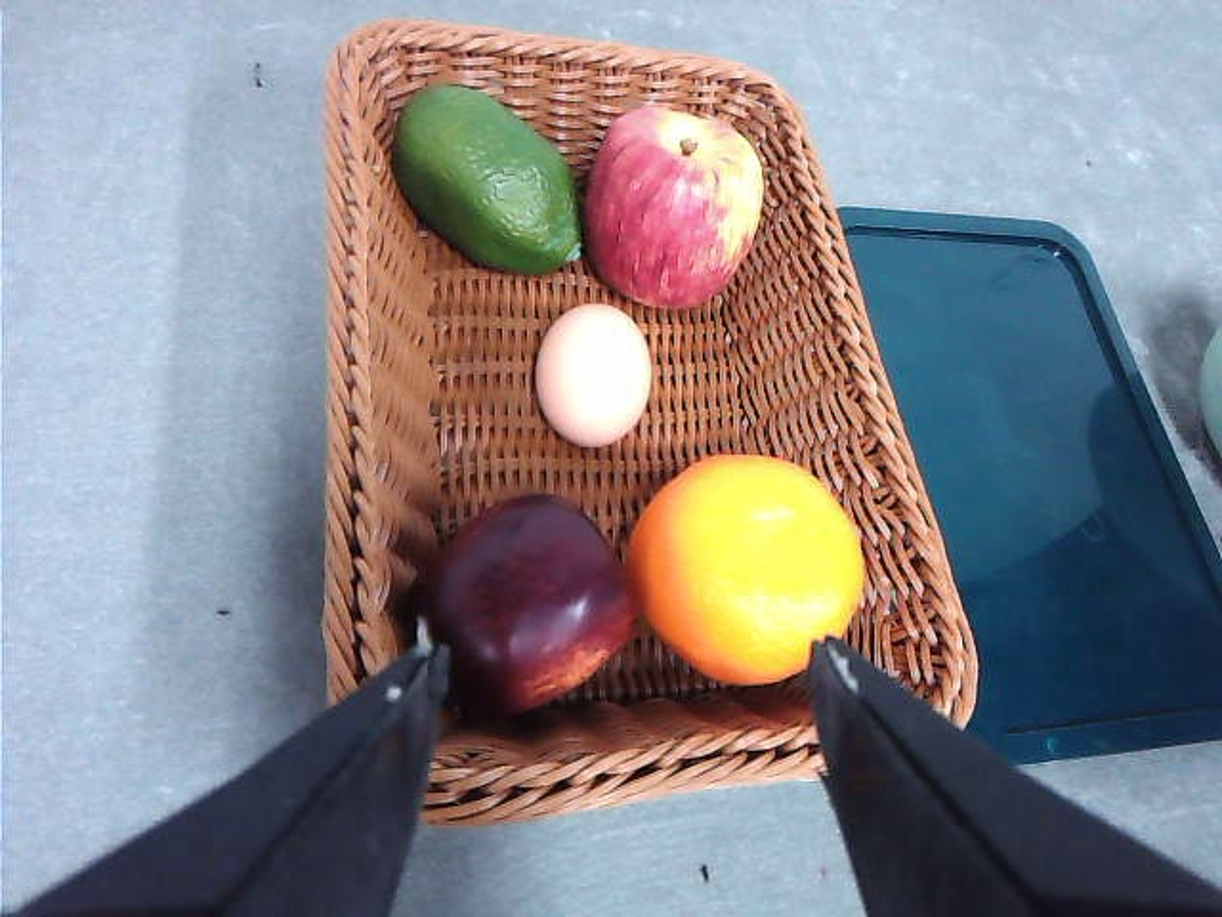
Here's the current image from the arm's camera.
Q: If the apple is struck on the side facing away from the green fruit at x=484, y=174, which way does it get knocked from the camera's view, left or right? Format: JSON
A: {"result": "left"}
Q: Moving a pointer rightward across the image, is the green fruit at x=484, y=174 reached after the apple? Format: JSON
A: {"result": "no"}
